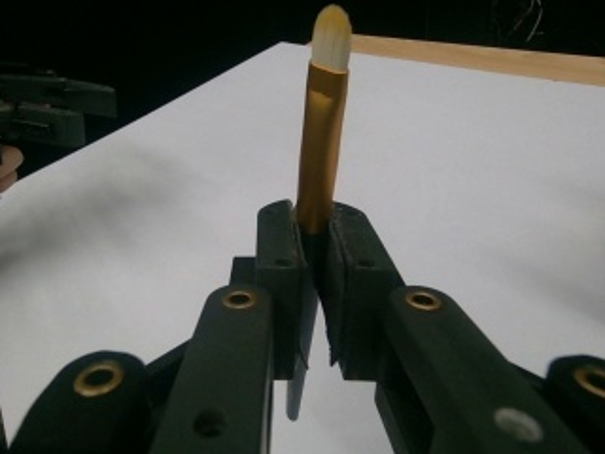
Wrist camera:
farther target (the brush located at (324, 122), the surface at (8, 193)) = the surface at (8, 193)
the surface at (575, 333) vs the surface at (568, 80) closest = the surface at (575, 333)
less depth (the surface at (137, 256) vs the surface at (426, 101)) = the surface at (137, 256)
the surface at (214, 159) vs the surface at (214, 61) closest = the surface at (214, 159)
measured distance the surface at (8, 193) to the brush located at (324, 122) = 499 millimetres
